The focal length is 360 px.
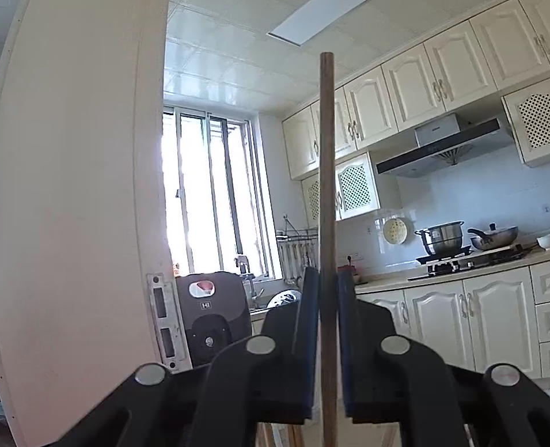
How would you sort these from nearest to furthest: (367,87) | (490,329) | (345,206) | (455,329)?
(490,329)
(455,329)
(367,87)
(345,206)

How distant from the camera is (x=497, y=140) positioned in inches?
73.19

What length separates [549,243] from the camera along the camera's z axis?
61.52 inches

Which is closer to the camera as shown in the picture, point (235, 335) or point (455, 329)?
point (235, 335)

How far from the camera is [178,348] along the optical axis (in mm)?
494

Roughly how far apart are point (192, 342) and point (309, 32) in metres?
1.876

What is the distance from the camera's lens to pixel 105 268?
0.447 meters

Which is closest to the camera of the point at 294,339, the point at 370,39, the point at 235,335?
the point at 294,339

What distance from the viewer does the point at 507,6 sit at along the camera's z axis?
1544 mm

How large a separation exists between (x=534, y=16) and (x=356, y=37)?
119.0cm

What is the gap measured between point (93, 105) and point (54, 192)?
0.480 ft

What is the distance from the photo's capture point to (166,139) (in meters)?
2.607

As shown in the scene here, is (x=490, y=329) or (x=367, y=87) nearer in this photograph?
(x=490, y=329)

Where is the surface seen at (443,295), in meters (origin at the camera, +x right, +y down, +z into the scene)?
(0.983, 0.451, 1.918)

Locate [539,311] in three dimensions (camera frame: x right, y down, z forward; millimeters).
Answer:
(1364, 516, 1457)

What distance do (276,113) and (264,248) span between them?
3.973 ft

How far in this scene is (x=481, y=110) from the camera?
6.302 ft

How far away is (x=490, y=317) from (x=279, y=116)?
7.967 ft

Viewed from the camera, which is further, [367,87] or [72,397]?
[367,87]

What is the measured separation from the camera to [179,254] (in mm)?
2500

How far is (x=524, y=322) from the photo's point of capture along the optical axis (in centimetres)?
152.5

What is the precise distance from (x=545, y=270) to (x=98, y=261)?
1.907 meters

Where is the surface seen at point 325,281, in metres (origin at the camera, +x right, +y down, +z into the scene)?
(0.017, 0.020, 0.117)
